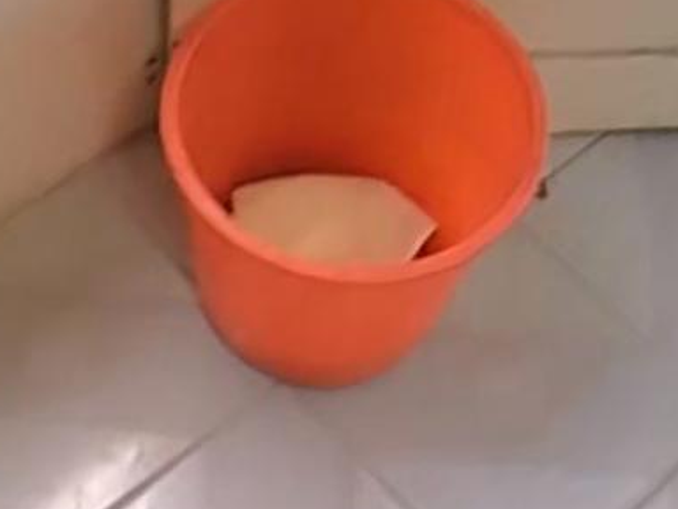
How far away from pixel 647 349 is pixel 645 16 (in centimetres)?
33.0

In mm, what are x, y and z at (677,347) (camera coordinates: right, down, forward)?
(338, 93, 1288)

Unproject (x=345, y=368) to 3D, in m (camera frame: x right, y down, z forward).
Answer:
(0.006, 0.107, 1.185)

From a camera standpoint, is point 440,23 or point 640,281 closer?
point 440,23

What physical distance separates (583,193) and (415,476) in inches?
14.72

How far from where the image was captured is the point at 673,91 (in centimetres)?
135.6

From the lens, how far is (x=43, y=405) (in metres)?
1.211

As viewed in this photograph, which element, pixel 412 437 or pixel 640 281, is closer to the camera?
pixel 412 437

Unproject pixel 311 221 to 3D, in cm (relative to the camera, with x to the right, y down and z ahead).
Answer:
(-2.7, -3.2, 125.0)

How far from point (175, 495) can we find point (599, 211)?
0.530 meters

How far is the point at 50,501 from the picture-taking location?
3.860 ft

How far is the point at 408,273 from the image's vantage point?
96.1 cm

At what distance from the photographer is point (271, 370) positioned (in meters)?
1.194

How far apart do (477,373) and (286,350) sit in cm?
19.8

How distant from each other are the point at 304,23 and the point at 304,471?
1.323 feet

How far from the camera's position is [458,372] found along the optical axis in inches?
48.02

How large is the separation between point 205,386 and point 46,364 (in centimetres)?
16.3

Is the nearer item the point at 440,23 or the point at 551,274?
the point at 440,23

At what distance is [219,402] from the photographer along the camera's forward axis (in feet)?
3.917

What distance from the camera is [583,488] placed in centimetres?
120.1

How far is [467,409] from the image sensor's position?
1.209m
